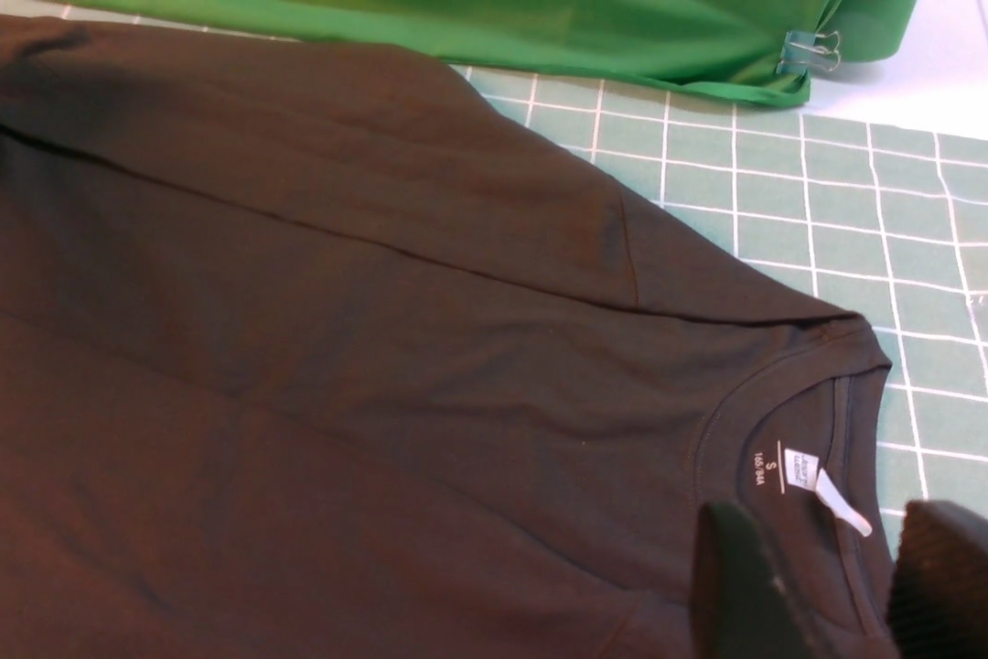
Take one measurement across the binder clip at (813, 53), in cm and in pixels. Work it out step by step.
True size ≈ 4.1 cm
Edge pixels: (781, 53), (839, 53)
Apparent size = 839 - 781 = 58 px
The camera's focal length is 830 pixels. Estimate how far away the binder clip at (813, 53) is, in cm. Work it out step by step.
Distance from the camera = focal length · true size / apparent size = 830 · 4.1 / 58 = 58.7 cm
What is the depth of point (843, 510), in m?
0.417
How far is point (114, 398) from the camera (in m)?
0.432
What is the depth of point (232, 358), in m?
0.450
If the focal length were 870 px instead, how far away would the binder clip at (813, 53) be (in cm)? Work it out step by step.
Distance from the camera = focal length · true size / apparent size = 870 · 4.1 / 58 = 61.5 cm
